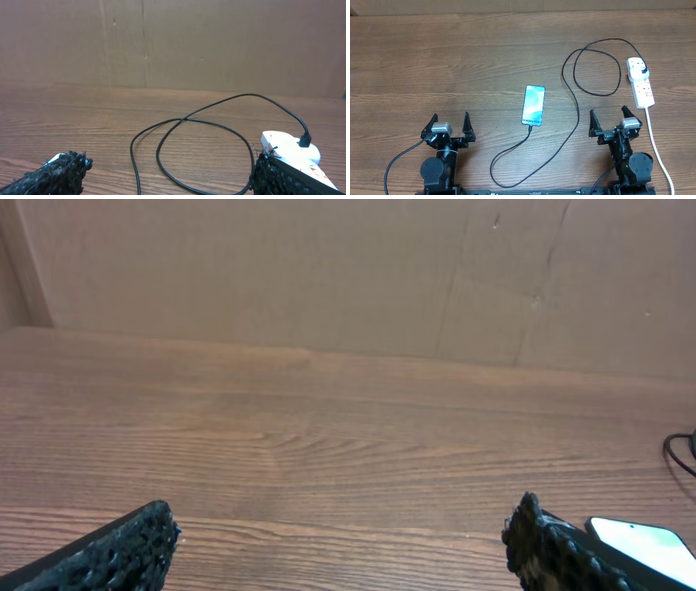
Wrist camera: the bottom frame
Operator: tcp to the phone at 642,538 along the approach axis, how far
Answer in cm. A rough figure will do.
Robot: The phone at 642,538: 15 cm.
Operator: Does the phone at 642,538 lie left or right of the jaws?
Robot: Right, I think.
